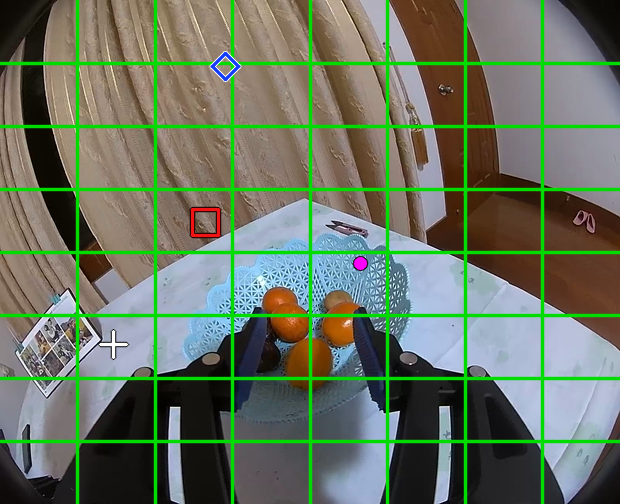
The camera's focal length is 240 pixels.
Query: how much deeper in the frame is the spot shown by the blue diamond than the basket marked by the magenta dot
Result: Approximately 31.2cm.
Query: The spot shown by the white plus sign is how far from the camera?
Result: Approximately 32.4cm.
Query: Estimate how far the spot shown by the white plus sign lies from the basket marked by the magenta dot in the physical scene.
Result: Approximately 47.4cm.
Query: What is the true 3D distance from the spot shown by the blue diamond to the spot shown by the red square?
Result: Approximately 52.1cm.
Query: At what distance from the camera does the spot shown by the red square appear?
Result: Approximately 63.6cm.
